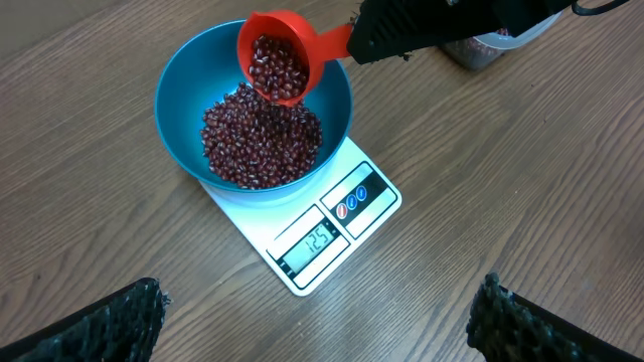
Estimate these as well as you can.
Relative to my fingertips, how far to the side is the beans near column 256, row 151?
Left by 6.3 cm
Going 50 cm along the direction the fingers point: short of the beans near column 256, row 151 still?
No
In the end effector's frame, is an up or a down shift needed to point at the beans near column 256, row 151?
Down
